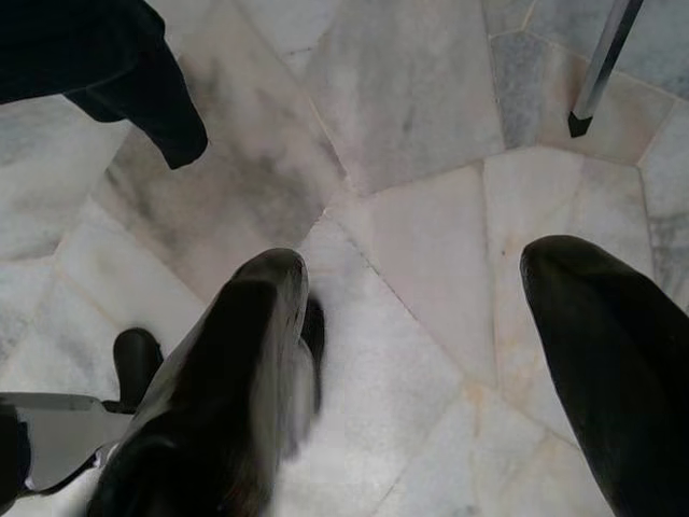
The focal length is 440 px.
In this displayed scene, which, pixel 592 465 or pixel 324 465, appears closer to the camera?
pixel 592 465

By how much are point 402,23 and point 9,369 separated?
73.9 centimetres

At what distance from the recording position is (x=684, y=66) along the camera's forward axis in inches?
23.58

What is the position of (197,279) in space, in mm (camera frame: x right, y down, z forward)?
(-207, 38, 614)

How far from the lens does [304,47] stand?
1.981 ft

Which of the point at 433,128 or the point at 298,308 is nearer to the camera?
the point at 298,308

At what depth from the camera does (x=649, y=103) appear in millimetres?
602

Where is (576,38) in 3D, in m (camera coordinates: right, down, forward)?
(0.323, -0.297, 0.600)

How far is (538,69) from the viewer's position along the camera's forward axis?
1.976 feet

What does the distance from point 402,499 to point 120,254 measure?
1.736ft

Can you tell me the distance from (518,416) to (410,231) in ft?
0.992

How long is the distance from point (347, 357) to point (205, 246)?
9.98 inches

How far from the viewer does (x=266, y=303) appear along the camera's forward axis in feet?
0.221

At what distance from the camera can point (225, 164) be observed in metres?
0.611

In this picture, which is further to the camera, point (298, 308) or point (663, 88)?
point (663, 88)

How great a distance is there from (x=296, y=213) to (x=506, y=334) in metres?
0.340

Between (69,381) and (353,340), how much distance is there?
16.11 inches

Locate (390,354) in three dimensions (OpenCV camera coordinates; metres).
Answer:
(0.065, 0.143, 0.608)

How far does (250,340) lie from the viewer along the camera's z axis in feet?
0.200

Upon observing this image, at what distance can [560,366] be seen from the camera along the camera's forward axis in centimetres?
8.1

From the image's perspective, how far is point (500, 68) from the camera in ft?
1.979
